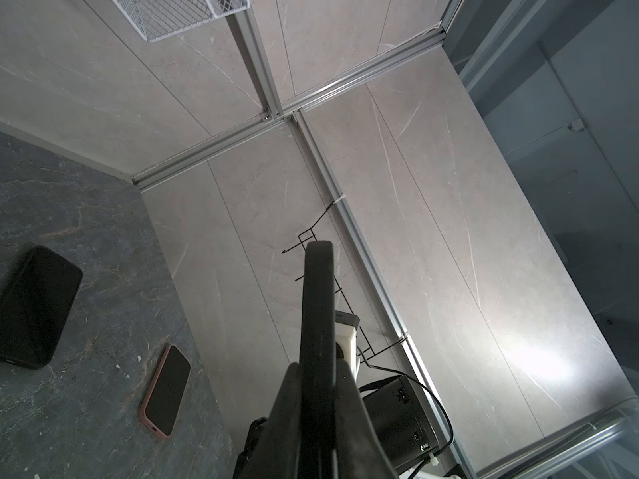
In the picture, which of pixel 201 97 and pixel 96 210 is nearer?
pixel 96 210

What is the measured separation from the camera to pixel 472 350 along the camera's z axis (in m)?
0.697

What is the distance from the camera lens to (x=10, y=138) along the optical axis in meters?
0.412

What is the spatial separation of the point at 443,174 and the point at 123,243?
79.3 cm

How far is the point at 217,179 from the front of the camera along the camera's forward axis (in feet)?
2.508

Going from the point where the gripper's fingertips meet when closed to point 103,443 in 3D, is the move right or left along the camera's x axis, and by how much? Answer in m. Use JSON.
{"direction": "left", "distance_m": 0.292}

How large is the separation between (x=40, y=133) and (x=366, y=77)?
743 mm

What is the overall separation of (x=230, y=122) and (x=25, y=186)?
0.429 metres

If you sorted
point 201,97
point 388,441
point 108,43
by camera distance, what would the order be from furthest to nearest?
point 201,97, point 108,43, point 388,441

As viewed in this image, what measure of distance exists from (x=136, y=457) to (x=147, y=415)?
51 millimetres

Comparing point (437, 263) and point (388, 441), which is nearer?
point (388, 441)

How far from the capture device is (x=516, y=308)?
2.294ft

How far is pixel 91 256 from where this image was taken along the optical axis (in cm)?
47.6

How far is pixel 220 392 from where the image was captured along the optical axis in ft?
2.356

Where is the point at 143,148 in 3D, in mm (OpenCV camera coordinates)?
(-428, -208, 642)

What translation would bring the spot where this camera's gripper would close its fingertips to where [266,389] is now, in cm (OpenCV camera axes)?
(-13.9, 32.1, 62.0)

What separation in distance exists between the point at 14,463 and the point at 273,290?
498 mm

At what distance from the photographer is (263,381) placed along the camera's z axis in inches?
28.31

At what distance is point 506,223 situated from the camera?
0.713 metres

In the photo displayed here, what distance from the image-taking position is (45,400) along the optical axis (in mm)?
328

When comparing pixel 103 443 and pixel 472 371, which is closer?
pixel 103 443

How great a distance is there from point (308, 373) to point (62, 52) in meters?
0.564

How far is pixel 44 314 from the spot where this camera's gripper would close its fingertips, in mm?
450

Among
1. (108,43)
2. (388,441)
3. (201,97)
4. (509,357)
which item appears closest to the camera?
(388,441)

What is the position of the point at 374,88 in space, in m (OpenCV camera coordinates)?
(0.157, -0.410, 0.761)

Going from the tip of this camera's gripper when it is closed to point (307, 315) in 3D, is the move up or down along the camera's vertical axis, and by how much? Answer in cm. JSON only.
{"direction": "up", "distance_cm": 2.5}

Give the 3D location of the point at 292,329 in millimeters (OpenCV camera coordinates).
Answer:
(-73, 225, 726)
